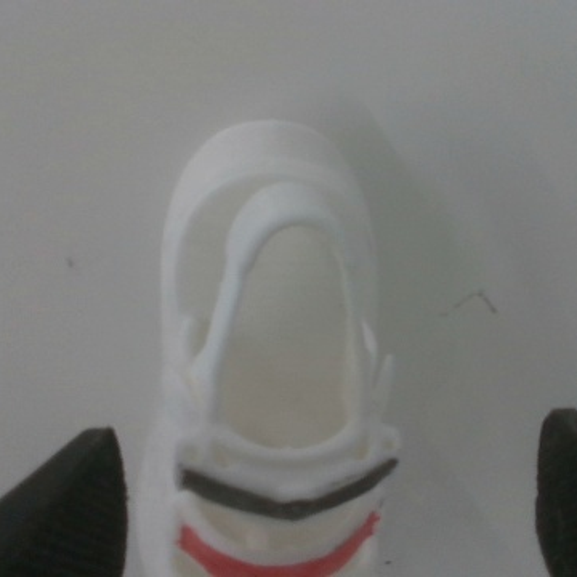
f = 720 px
How far is the shoe at pixel 279,385 from my fingertips in metres? No need to be exact. About 0.05 m
